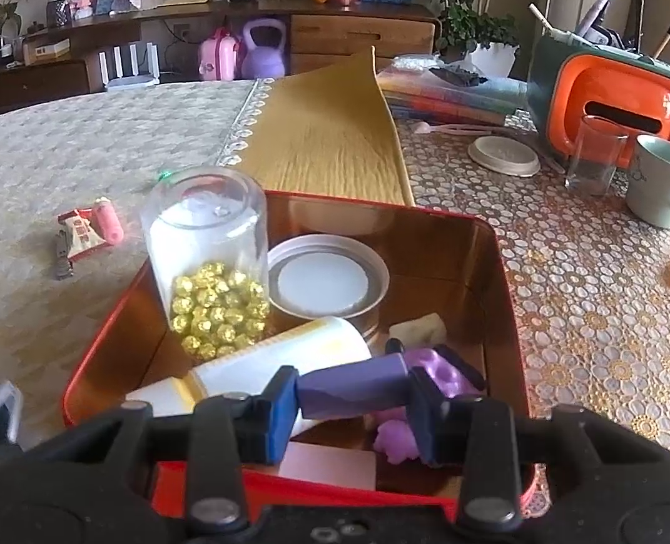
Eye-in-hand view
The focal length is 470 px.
[INFO] the spot at pixel (x=378, y=224) compared to the spot at pixel (x=294, y=119), nearer: the spot at pixel (x=378, y=224)
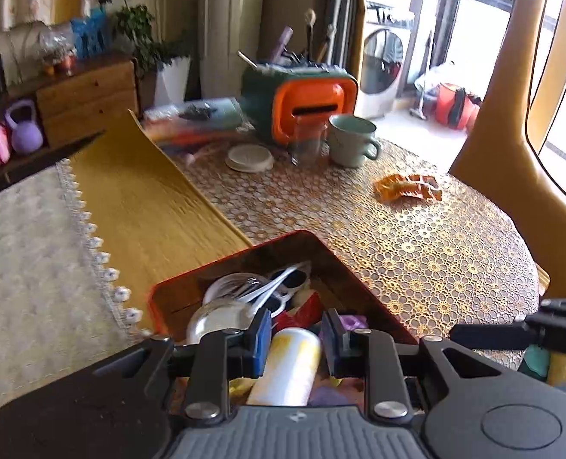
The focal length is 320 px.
[INFO] the spot at pixel (x=177, y=209) compared to the spot at pixel (x=292, y=304), nearer: the spot at pixel (x=292, y=304)
